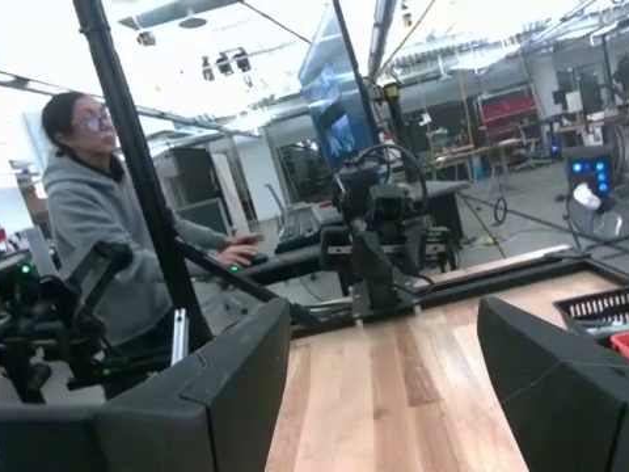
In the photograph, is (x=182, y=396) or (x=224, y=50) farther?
(x=224, y=50)

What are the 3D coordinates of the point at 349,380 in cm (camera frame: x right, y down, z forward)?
(4.9, 20.1, 58.8)

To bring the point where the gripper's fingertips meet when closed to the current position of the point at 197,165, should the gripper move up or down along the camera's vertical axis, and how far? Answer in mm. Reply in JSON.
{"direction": "up", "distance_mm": 654}

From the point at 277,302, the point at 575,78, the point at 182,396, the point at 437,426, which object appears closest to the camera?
the point at 182,396

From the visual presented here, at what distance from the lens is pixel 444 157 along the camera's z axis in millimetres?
4172

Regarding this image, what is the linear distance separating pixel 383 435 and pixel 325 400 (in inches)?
4.65

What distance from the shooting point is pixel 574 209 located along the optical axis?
10.398 ft

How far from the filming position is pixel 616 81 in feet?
12.486

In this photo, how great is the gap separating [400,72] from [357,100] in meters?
3.376

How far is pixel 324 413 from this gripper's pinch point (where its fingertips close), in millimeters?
465

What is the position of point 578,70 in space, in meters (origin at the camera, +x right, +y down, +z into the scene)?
(2.531, -1.590, 3.892)

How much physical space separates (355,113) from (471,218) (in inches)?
136.07

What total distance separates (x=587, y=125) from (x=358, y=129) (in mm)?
3902

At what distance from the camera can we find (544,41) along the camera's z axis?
12.889 feet

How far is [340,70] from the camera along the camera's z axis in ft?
3.602

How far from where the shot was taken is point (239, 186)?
4182 millimetres

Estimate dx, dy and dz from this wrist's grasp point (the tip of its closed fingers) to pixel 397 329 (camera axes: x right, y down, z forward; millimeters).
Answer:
(123, 138, 598)

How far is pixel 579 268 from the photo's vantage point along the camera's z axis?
717 millimetres

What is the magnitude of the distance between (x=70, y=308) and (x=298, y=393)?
51.1cm

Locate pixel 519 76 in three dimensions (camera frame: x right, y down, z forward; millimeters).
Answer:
(2010, -1560, 4026)

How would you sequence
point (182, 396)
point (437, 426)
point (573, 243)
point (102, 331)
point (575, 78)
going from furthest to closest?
point (575, 78) → point (573, 243) → point (102, 331) → point (437, 426) → point (182, 396)

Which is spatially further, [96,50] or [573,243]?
[573,243]

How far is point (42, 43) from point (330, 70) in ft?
12.424

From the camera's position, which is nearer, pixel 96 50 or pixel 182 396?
pixel 182 396

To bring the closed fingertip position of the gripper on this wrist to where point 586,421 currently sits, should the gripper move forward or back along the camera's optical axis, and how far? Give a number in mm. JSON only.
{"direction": "back", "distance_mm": 46}

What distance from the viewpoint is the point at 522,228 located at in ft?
12.806

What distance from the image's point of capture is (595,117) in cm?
391.3
